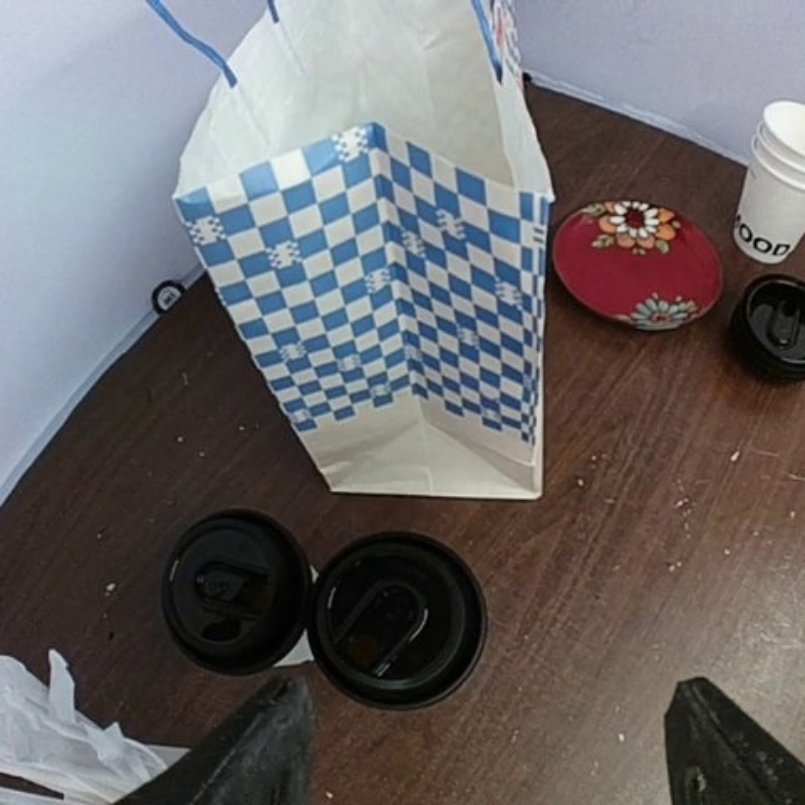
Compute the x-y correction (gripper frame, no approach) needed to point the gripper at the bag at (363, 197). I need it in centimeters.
left by 4.9 cm, up by 8.1 cm
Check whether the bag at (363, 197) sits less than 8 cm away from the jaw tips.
no
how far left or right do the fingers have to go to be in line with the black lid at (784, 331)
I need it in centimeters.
right by 24.5 cm
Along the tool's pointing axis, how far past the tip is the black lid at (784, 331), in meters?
0.354 m
